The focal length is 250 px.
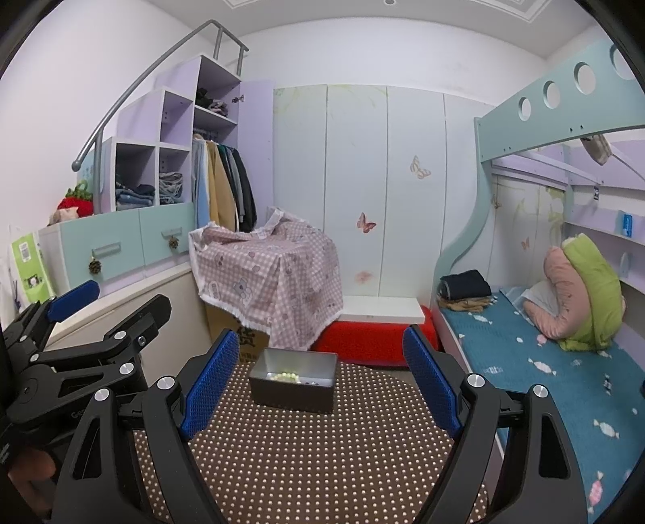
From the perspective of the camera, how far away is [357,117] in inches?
55.92

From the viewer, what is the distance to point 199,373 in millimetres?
81

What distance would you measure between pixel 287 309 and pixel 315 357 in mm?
521

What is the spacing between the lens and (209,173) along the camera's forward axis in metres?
1.151

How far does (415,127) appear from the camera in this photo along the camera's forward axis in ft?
4.465

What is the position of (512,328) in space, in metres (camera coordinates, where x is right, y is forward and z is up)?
(1.092, 1.055, -0.337)

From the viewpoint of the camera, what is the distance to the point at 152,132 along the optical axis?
821 mm

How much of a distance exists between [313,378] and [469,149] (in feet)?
5.505

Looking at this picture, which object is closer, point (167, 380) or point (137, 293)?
point (167, 380)

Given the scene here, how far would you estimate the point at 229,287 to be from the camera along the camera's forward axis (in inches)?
40.73

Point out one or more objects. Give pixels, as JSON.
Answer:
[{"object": "teal candy-print bedsheet", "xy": [524, 362]}]

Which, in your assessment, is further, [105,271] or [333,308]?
[333,308]

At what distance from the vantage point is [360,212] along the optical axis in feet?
5.230

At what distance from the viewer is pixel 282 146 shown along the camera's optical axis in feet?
5.116

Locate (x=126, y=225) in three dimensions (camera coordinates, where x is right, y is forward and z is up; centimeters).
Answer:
(-74.1, 75.0, 16.6)

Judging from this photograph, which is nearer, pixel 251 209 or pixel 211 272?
pixel 211 272

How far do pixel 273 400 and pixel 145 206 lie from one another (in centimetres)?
95.6

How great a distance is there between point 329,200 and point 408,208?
1.714ft
